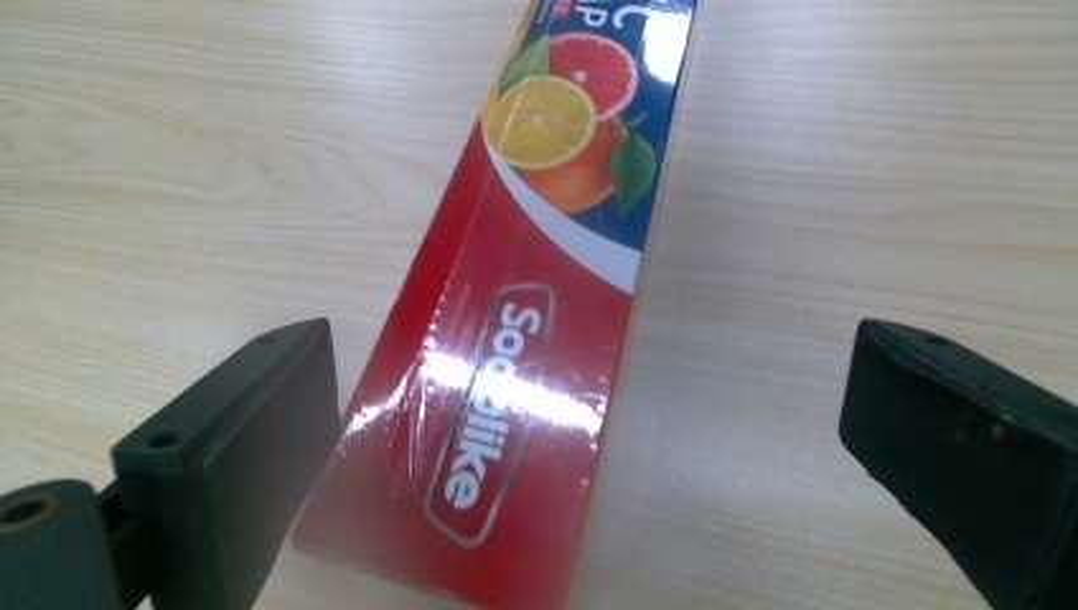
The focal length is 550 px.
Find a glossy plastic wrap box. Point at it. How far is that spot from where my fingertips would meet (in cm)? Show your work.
Where the fingertips would meet: at (581, 336), depth ≈ 11.2 cm
Glossy plastic wrap box: at (446, 504), depth ≈ 10.0 cm
Forward = object depth - fingertip depth = 10.0 - 11.2 = -1.2 cm
Right of the fingertips ≈ -2.6 cm
Down from the fingertips ≈ 3.0 cm
Total distance = sqrt(forward^2 + right^2 + down^2) = sqrt((-1.2)^2 + (-2.6)^2 + 3.0^2) = 4.1 cm
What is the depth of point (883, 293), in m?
0.169
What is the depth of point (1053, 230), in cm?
17.3
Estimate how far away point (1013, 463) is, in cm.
6.3
